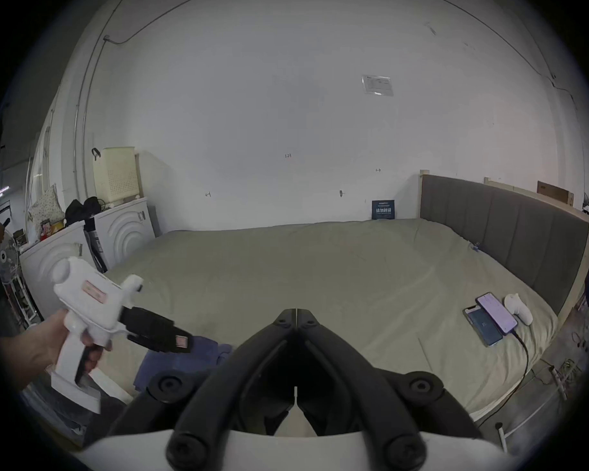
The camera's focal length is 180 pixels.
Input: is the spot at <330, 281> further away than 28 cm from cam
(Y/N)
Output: Y
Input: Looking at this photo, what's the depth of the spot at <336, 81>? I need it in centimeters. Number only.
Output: 92.8
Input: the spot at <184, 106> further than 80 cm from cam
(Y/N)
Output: Y
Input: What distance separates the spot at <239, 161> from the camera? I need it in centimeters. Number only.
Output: 117.9
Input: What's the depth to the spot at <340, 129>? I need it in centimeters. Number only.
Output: 105.5
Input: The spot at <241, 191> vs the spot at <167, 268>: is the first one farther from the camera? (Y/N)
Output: Y
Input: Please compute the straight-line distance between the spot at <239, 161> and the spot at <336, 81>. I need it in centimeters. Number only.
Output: 89.4
